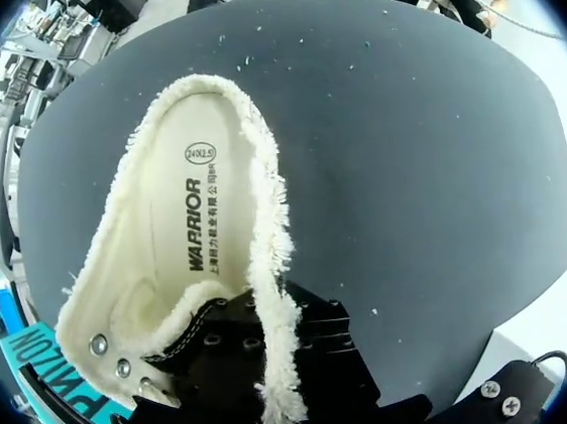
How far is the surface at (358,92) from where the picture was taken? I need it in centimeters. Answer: Roughly 12 centimeters.
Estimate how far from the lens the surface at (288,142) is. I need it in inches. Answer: About 5 inches.
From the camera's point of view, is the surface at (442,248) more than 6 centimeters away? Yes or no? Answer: yes
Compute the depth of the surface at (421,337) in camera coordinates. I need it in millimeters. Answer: Depth: 131 millimeters.
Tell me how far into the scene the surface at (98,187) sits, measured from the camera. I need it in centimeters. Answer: It's roughly 13 centimeters from the lens.
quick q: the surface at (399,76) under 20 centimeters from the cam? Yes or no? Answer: yes
